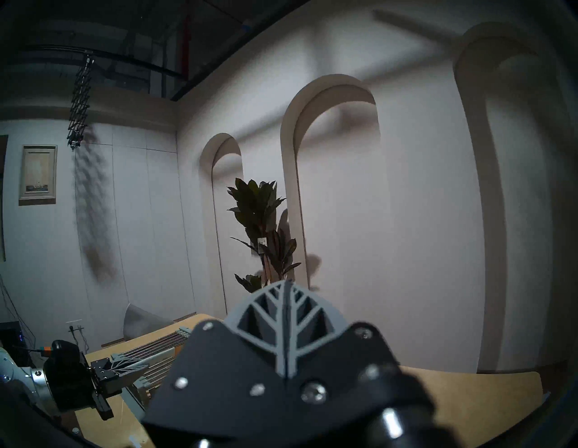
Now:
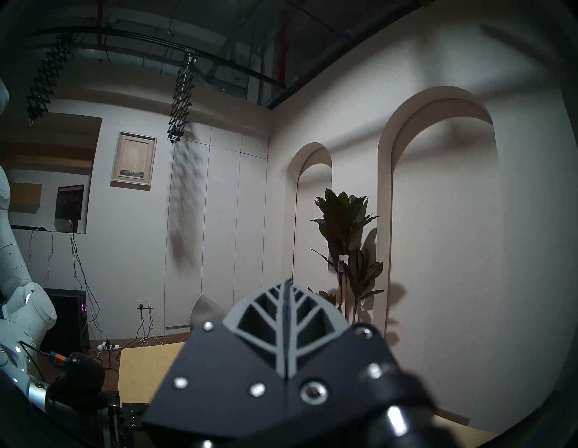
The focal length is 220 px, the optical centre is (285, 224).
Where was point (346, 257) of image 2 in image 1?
[264, 239]
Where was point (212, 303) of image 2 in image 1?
[142, 311]
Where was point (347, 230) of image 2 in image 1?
[261, 215]
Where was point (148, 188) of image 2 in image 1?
[54, 201]
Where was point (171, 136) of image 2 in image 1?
[71, 142]
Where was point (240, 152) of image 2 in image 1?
[147, 149]
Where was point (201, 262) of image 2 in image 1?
[122, 272]
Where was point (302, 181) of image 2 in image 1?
[215, 172]
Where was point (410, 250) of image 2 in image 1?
[318, 224]
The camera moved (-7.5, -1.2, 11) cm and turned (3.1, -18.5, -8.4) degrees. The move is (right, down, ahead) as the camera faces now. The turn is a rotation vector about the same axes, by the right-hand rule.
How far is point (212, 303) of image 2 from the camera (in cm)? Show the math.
Match in image 1: (142, 311)
Lens distortion: too large to triangulate
Estimated depth ~ 250.9 cm
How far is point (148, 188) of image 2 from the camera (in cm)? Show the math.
Match in image 1: (54, 201)
Lens distortion: too large to triangulate
Estimated depth ~ 223.4 cm
